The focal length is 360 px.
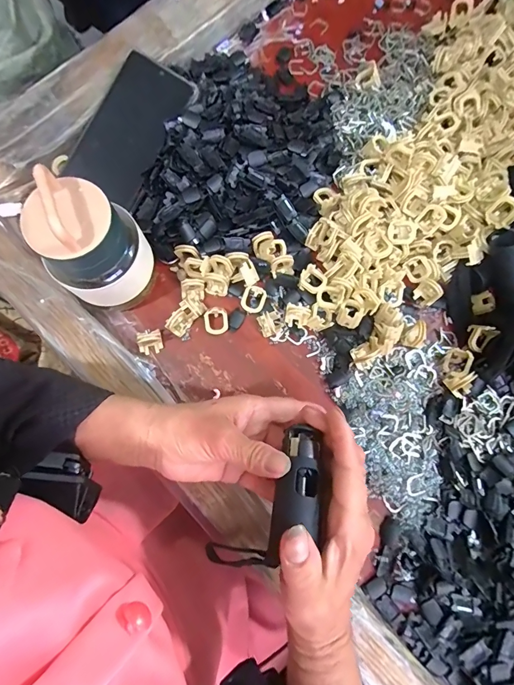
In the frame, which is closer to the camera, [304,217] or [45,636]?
[45,636]

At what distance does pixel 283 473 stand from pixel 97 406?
0.14 meters

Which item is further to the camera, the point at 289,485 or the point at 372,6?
the point at 372,6

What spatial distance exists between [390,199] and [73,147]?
30.7 centimetres

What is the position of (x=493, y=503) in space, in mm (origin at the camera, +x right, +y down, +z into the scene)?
(201, 137, 302)

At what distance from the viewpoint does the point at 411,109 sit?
0.37 meters

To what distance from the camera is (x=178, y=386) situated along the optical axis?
13.00 inches

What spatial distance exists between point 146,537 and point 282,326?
0.717ft

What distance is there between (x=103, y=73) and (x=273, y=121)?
174 millimetres

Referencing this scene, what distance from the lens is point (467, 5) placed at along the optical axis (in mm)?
383

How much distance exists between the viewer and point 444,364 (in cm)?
33.0

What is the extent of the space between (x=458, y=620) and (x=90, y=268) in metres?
0.40

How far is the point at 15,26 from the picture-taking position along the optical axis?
1.239 ft

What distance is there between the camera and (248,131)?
33.7 centimetres

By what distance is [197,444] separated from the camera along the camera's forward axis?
23.2 centimetres

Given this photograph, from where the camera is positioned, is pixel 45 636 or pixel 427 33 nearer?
pixel 45 636

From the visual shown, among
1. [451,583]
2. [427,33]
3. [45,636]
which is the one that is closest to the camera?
[45,636]

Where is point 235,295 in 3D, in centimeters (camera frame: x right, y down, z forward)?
(-2.1, -4.6, 34.6)

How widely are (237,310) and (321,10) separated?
0.37m

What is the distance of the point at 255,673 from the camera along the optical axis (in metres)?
0.23

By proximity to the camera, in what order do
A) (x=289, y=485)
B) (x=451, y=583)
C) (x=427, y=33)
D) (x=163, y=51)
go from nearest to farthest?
(x=289, y=485), (x=451, y=583), (x=163, y=51), (x=427, y=33)

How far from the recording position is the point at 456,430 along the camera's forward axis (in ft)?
1.05

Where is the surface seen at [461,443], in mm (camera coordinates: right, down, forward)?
(184, 91, 319)
